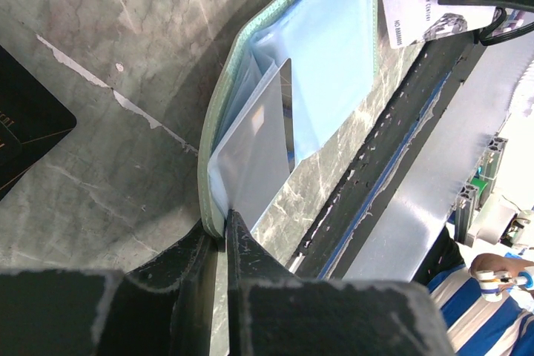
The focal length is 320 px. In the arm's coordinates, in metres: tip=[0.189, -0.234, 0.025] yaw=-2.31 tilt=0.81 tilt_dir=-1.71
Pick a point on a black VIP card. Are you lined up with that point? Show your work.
Black VIP card: pixel (30, 113)
Spot straight below the gripper: (198, 200)
Gap right in the picture ~ -0.063 m
Gap up in the picture ~ 0.057 m
Picture right, in the arm's axes = (cos(yaw), sin(yaw)) = (cos(-2.31), sin(-2.31)) = (-0.674, -0.739)
Picture up, in the arm's axes = (-sin(yaw), cos(yaw)) = (0.739, -0.674)
Move = gap right * picture right + gap up * picture up = -0.063 * (-0.674, -0.739) + 0.057 * (0.739, -0.674) = (0.085, 0.008) m
New position = tip + move = (0.189, -0.234) + (0.085, 0.008) = (0.274, -0.226) m
Distance to move = sqrt(0.085**2 + 0.008**2) = 0.085 m
Lined up (within 0.02 m)? 0.085 >= 0.02, so no
